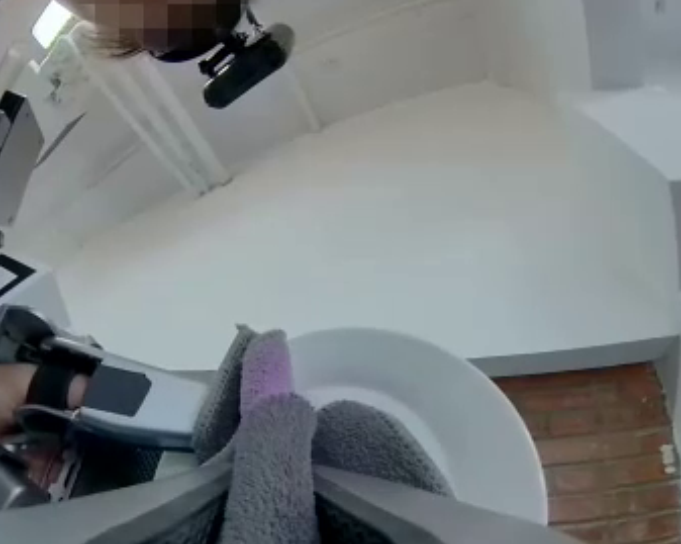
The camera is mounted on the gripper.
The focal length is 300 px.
Relative to the camera, the grey-purple cloth at column 263, row 480 sits at a depth of 3 inches.
Measured from the camera, the point at column 142, row 334 is 42 inches away.
In camera coordinates, the point at column 285, row 490 has a depth of 3 inches.
The point at column 63, row 174 is at a depth of 86 inches.
